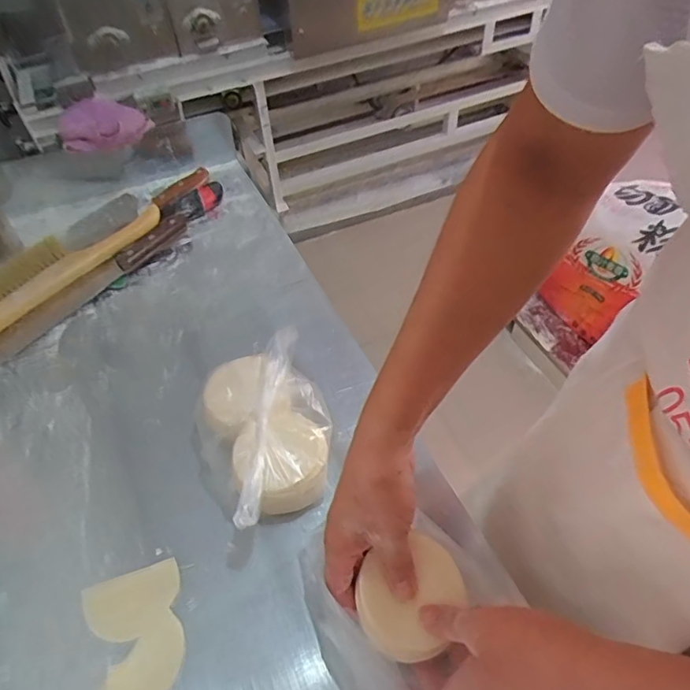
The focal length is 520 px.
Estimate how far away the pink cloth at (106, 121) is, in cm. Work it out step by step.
Opposite edges: (58, 132), (153, 122)
True span ≈ 14.6 cm
Span in the image = √((153 - 58)² + (132 - 122)²) = 96 px
Depth = focal length · true span / span in the image = 520 · 14.6 / 96 = 79.1 cm
